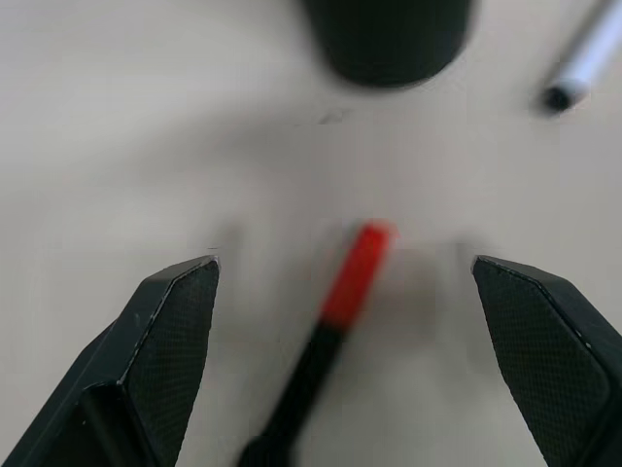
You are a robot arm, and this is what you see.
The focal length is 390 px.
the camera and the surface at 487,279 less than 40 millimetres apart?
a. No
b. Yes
a
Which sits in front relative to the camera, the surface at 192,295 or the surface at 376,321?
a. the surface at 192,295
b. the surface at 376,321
a
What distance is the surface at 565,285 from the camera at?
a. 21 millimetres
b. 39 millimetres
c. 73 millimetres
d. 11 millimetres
c
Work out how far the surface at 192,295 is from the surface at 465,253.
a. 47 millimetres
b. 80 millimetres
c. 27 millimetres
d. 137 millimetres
b
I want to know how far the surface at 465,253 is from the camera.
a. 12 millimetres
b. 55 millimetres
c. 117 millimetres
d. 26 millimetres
c
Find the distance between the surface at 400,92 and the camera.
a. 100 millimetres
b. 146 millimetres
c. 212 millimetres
b
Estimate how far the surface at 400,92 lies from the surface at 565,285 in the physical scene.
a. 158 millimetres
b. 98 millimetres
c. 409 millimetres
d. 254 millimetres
b
